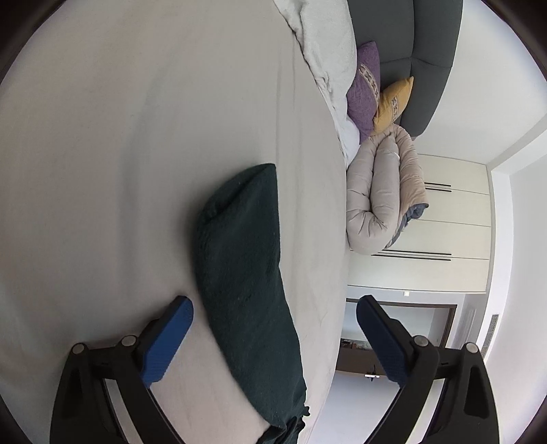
lens-to-pixel (356, 357) distance: 220 cm
pixel (386, 331) distance from viewpoint: 7 cm
pixel (414, 337) distance from lens: 6 cm
